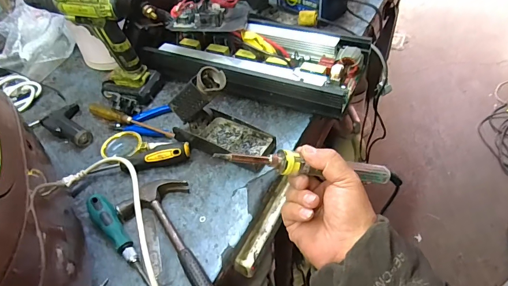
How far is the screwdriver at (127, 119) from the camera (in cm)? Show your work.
Opposite edges: (89, 104), (173, 138)
Physical size across the view ≈ 16.4 cm
Apparent size = √((173 - 89)² + (138 - 104)²) = 91 px
Focal length ≈ 340 px
Depth = focal length × physical size / apparent size = 340 × 16.4 / 91 = 61.3 cm
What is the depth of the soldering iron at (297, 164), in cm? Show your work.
Opposite edges: (216, 153), (389, 181)
Physical size across the view ≈ 19.1 cm
Apparent size = √((389 - 216)² + (181 - 153)²) = 175 px
Depth = focal length × physical size / apparent size = 340 × 19.1 / 175 = 37.1 cm
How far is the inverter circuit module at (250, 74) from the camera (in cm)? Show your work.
Opposite edges: (144, 48), (357, 83)
Physical size across the view ≈ 42.1 cm
Apparent size = √((357 - 144)² + (83 - 48)²) = 216 px
Depth = focal length × physical size / apparent size = 340 × 42.1 / 216 = 66.3 cm
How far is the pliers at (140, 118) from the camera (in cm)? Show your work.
Opposite edges: (113, 129), (172, 110)
Physical size across the view ≈ 11.2 cm
Apparent size = √((172 - 113)² + (129 - 110)²) = 62 px
Depth = focal length × physical size / apparent size = 340 × 11.2 / 62 = 61.4 cm
